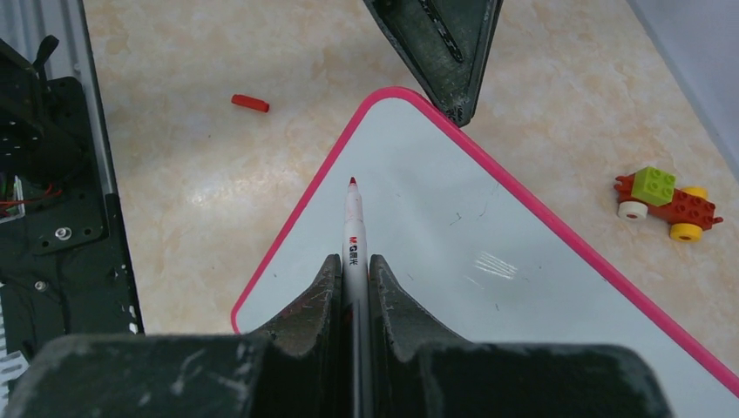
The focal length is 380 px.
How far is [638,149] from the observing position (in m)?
0.466

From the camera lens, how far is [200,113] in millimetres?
437

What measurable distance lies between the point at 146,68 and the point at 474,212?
44.2 centimetres

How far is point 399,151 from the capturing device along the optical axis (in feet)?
0.702

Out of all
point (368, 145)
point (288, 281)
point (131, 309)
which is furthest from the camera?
point (131, 309)

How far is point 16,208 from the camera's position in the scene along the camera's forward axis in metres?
0.388

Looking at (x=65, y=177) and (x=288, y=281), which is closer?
(x=288, y=281)

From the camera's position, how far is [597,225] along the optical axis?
1.425ft

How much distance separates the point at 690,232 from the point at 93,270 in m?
0.641

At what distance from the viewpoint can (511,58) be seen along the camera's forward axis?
1.604 ft

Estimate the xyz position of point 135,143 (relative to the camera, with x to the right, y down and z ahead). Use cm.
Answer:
(-26.5, -7.7, 42.2)

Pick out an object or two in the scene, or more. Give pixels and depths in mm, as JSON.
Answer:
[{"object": "red-tipped marker", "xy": [353, 218], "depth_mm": 162}]

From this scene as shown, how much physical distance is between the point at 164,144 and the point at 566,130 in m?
0.479

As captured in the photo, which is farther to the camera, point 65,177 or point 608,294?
point 65,177

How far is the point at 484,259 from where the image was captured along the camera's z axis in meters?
0.209

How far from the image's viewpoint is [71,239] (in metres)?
0.379

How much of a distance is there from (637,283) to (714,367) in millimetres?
285

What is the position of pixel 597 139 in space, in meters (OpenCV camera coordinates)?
(0.283, -0.090, 0.465)
